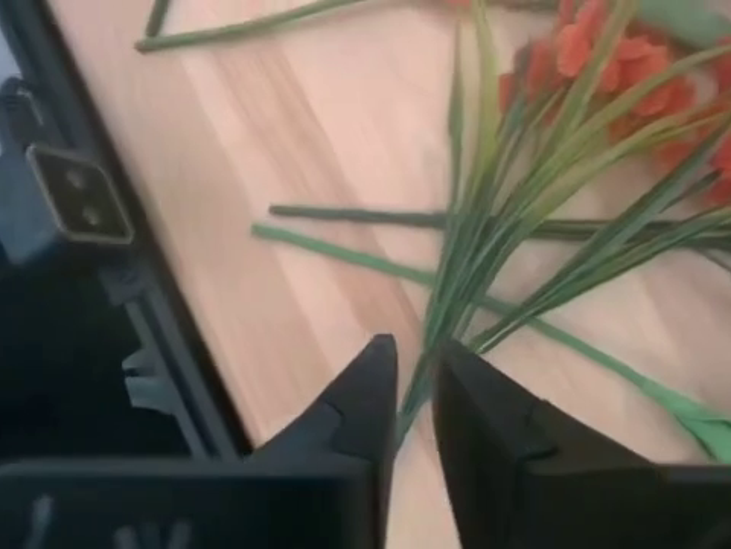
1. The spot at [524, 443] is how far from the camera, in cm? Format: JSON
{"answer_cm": 6.1}
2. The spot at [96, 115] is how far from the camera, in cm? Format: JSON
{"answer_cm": 23.8}
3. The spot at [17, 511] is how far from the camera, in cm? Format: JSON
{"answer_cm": 3.3}
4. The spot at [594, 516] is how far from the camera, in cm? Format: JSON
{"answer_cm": 4.4}
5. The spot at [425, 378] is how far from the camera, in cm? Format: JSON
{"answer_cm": 21.6}
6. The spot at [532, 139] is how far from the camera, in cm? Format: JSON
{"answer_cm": 19.3}
